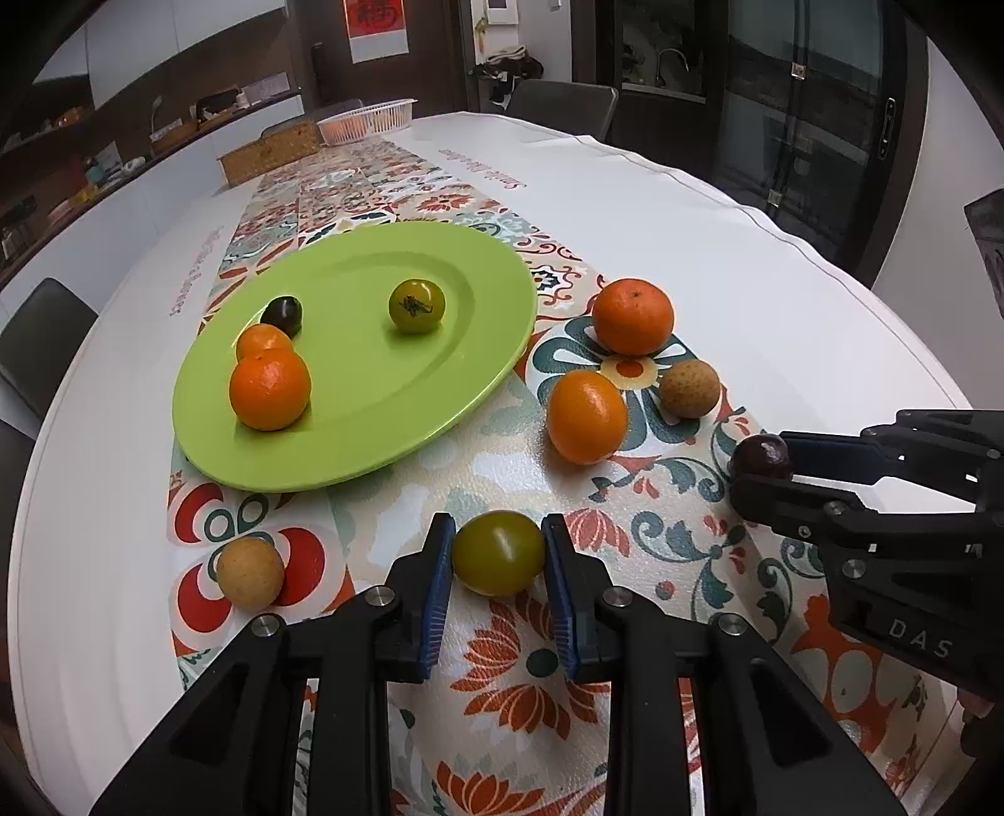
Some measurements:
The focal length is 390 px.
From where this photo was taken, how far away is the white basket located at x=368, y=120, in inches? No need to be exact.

26

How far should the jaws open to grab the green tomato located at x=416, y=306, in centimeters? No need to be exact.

3

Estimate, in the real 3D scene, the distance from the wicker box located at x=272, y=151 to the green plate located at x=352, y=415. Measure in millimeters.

957

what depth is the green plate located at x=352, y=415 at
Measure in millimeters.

164

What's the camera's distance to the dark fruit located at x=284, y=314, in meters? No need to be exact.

0.19

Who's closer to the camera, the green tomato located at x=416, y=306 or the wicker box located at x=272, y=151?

green tomato

